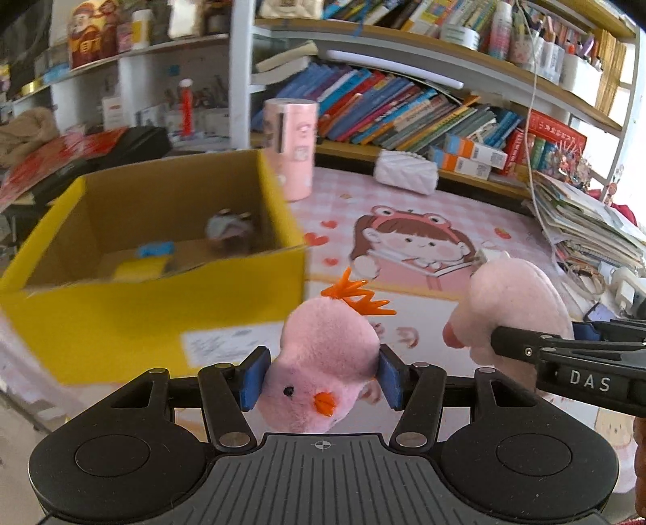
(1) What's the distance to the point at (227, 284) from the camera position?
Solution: 6.9 inches
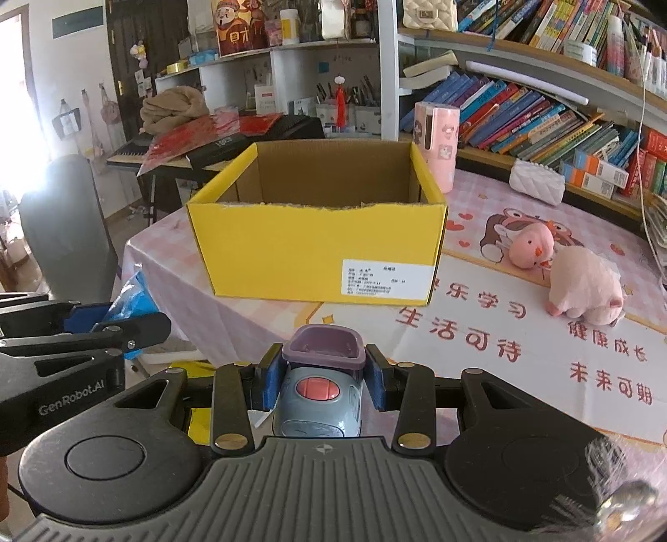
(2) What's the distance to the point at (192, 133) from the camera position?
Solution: 33.8 inches
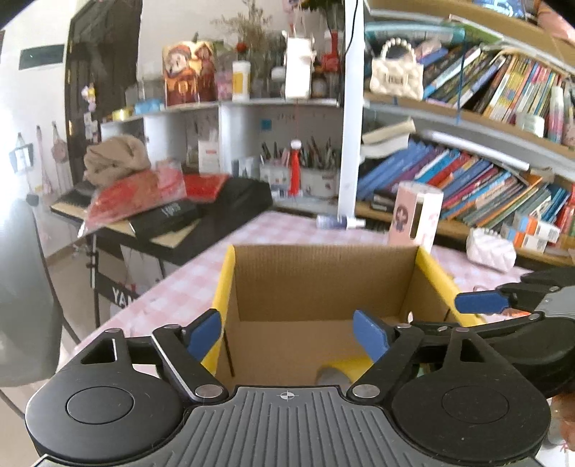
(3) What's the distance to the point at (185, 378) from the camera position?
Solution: 2.5 inches
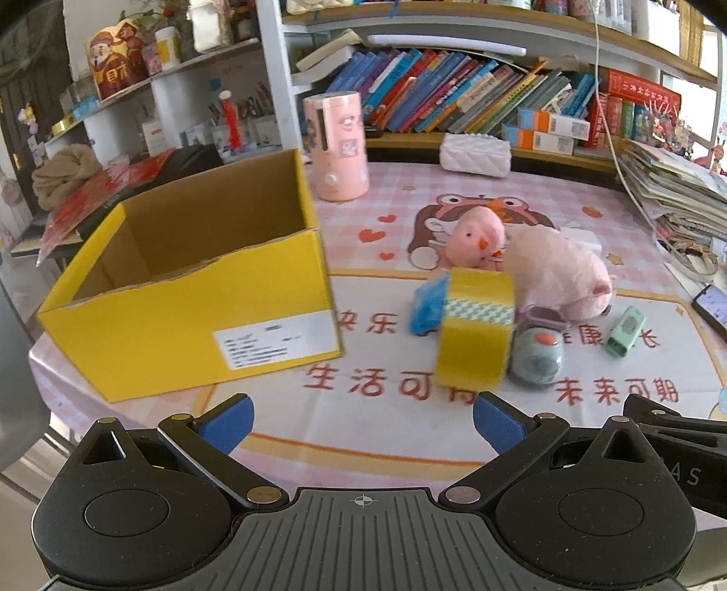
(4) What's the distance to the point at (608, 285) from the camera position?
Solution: 9.2 inches
